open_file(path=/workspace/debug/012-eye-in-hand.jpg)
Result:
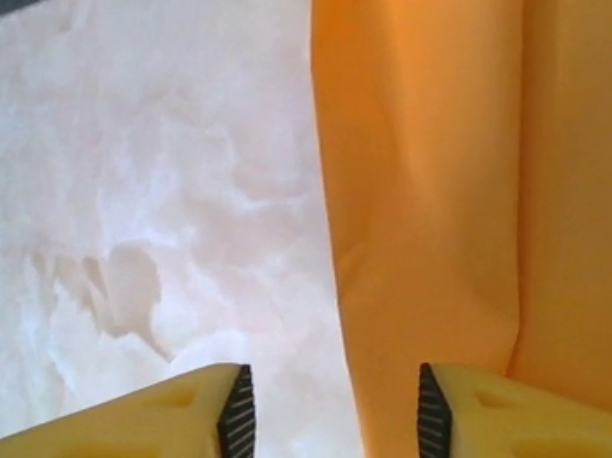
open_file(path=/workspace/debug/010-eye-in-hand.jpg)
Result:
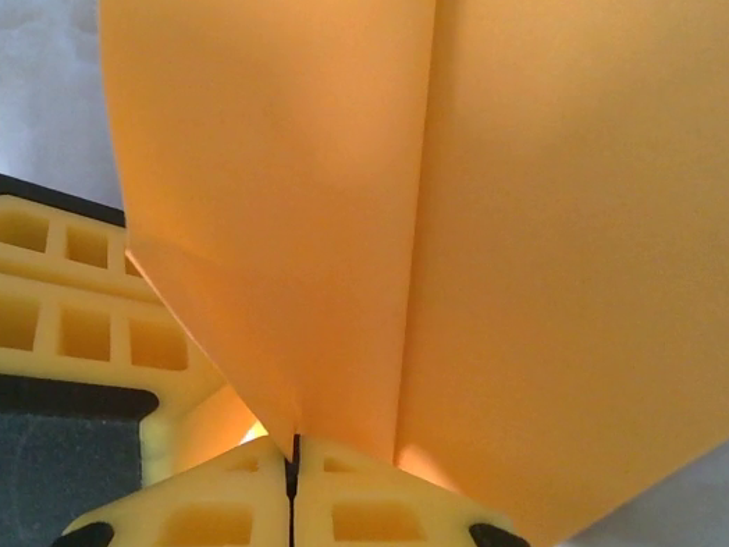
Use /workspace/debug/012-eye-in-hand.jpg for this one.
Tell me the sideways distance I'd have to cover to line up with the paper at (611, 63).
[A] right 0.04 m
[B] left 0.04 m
[A]
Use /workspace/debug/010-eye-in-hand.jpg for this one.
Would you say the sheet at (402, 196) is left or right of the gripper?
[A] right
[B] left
[A]
